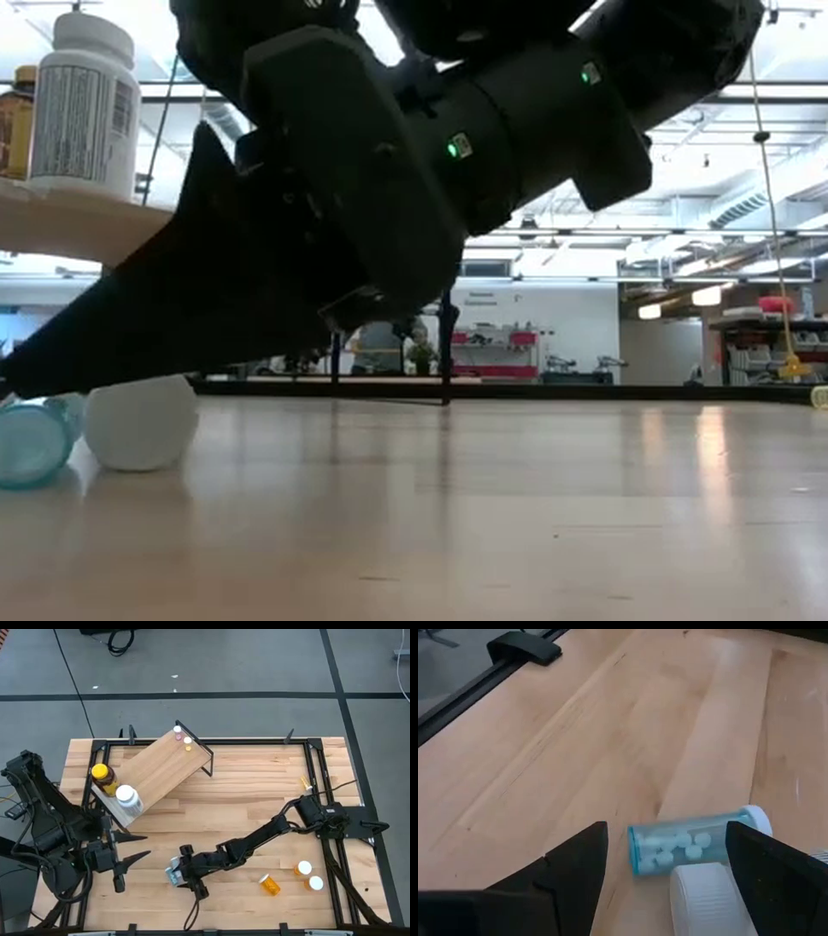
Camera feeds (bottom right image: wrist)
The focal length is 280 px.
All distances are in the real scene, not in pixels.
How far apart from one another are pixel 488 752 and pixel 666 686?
12.7 cm

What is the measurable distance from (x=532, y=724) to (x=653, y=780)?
0.084 m

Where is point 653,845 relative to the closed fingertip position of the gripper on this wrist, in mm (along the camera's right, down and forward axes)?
(-6, 8, 9)

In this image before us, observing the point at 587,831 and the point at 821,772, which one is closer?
the point at 587,831

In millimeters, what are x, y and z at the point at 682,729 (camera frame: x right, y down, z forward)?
(38, -33, 174)

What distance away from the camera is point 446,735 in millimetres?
170

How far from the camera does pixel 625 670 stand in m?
0.213

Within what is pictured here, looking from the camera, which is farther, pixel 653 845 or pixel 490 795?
pixel 490 795

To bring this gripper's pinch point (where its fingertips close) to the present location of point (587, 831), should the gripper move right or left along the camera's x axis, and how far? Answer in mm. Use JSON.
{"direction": "left", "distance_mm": 31}

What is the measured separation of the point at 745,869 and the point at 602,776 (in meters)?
0.088

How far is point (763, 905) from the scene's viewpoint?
77mm

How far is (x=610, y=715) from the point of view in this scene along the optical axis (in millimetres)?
182

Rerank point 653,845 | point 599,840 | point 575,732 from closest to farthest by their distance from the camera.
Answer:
point 599,840, point 653,845, point 575,732

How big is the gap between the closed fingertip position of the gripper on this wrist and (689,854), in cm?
1.7

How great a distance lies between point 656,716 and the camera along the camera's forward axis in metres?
0.182

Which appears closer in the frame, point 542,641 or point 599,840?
point 599,840

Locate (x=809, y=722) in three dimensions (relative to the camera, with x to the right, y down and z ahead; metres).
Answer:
(0.128, -0.041, 0.181)

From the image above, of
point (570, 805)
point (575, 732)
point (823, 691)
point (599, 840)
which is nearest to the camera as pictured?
point (599, 840)

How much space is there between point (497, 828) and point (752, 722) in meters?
0.164

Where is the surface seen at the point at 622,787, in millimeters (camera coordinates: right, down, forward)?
(0, 3, 148)

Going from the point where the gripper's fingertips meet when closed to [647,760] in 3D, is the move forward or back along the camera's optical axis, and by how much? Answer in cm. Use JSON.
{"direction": "forward", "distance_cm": 5.1}

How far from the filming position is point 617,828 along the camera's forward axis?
5.27 inches

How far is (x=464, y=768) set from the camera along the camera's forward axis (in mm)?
155

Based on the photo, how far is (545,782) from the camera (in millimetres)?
150

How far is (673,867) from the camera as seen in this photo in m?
0.116

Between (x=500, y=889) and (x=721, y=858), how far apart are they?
0.291 ft

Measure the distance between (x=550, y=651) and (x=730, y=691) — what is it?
0.461 feet
